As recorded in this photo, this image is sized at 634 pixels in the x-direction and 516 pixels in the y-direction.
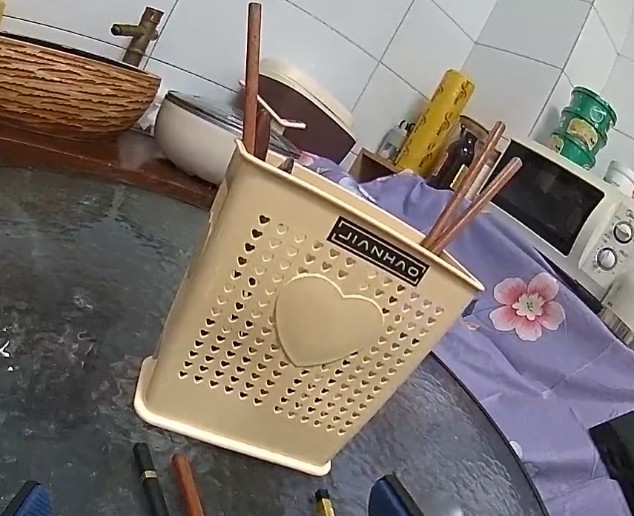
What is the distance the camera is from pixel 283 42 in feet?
3.772

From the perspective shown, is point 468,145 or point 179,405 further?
point 468,145

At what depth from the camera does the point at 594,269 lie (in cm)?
87.9

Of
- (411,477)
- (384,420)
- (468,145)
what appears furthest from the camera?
(468,145)

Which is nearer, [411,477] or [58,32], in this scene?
[411,477]

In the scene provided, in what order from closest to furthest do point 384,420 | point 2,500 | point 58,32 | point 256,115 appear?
1. point 2,500
2. point 256,115
3. point 384,420
4. point 58,32

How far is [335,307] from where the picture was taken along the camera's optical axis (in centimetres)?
22.0

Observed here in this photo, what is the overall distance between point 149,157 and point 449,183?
0.775 metres

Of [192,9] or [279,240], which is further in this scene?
[192,9]

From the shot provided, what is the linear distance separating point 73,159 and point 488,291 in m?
0.829

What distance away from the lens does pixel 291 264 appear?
0.208 m

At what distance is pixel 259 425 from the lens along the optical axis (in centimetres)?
24.6

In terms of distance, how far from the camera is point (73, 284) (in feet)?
1.031

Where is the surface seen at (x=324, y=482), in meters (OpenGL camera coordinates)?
(0.009, -0.142, -0.268)

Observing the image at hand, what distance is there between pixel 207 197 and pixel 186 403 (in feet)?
1.829

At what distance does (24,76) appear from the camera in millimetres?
544

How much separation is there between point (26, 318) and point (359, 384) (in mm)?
215

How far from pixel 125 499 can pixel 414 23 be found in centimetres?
147.0

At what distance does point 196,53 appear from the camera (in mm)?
1057

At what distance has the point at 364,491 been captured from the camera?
28.2cm

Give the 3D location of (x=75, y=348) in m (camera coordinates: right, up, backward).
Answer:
(-0.150, -0.053, -0.251)

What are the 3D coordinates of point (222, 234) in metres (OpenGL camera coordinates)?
(-0.041, 0.011, -0.199)

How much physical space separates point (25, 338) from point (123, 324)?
0.264 feet
